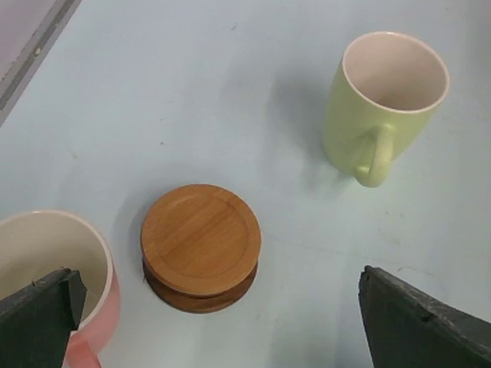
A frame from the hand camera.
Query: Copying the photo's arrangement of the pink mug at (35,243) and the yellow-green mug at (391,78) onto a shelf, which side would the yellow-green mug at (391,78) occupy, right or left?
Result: right
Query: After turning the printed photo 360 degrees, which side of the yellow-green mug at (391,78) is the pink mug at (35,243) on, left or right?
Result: left
